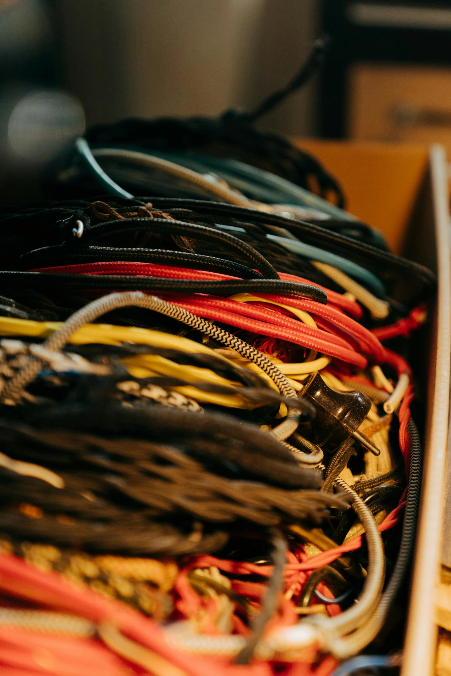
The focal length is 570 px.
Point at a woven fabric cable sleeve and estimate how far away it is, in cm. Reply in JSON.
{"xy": [400, 564], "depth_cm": 26.8}
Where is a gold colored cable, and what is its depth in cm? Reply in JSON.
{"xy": [175, 172], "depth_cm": 38.8}
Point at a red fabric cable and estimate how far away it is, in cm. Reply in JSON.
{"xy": [206, 275], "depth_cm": 30.6}
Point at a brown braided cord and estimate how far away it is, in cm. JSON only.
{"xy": [117, 216], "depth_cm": 30.9}
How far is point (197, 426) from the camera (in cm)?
24.6
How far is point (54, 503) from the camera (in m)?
0.24
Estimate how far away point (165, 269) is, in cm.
30.4
